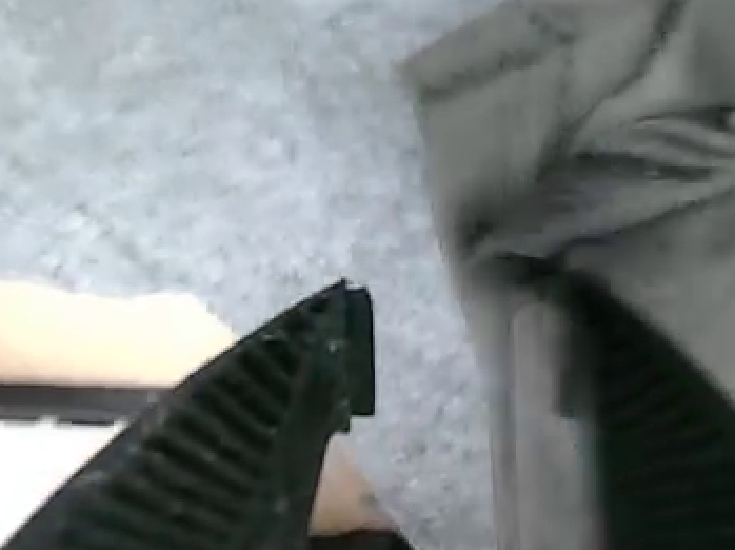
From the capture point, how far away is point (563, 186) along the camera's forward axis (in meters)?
0.13

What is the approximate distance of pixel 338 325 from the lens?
0.413ft

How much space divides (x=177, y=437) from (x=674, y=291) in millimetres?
70

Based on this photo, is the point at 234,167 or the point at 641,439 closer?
the point at 641,439

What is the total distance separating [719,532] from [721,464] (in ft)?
0.03

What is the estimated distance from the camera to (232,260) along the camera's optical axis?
6.09 inches

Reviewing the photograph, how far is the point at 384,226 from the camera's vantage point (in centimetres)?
14.3

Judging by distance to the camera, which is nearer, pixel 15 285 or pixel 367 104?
pixel 367 104

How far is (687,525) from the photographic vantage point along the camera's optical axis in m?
0.09

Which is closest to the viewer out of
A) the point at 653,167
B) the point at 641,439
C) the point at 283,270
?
the point at 641,439

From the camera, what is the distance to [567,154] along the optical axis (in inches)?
4.86

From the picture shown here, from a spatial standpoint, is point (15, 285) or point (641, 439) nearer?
point (641, 439)

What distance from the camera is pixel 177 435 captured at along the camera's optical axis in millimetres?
104

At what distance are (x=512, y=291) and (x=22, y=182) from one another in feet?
0.25

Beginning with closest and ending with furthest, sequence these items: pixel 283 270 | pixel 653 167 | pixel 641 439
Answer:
1. pixel 641 439
2. pixel 653 167
3. pixel 283 270

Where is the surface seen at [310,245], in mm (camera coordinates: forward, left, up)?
(149, 9, 5)

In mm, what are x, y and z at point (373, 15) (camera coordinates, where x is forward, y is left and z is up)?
(119, -1, 33)

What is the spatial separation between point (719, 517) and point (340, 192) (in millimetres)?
71

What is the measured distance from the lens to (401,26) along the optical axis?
4.69 inches

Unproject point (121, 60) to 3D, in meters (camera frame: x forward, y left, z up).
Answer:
(0.131, 0.034, 0.029)

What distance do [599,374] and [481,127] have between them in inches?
1.40

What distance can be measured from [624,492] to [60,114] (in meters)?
0.09

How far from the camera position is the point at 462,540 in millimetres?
198
